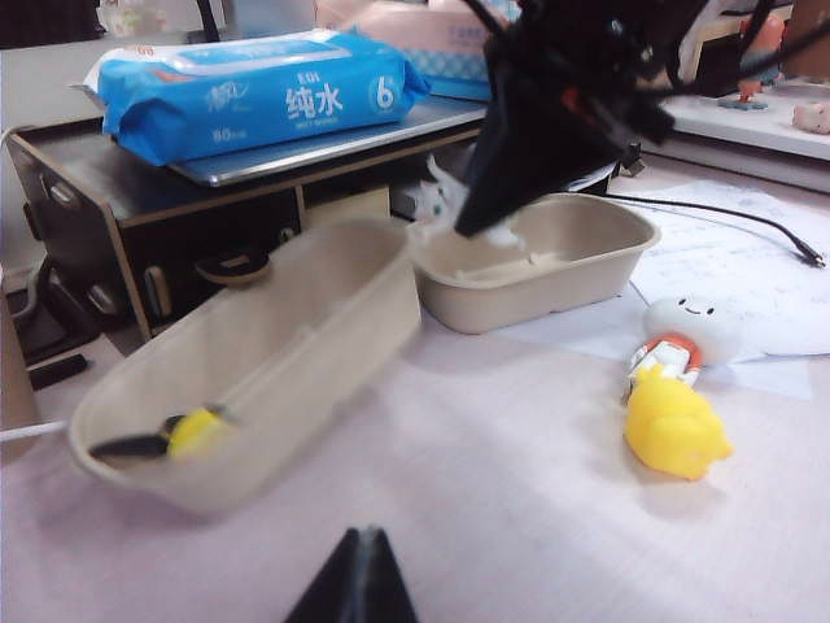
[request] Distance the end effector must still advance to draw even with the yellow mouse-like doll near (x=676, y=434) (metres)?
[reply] approximately 0.146 m
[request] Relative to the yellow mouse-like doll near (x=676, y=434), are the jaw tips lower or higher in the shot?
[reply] lower
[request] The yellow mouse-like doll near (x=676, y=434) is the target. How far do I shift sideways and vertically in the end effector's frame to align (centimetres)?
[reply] 12.2 cm to the right and 10.0 cm down
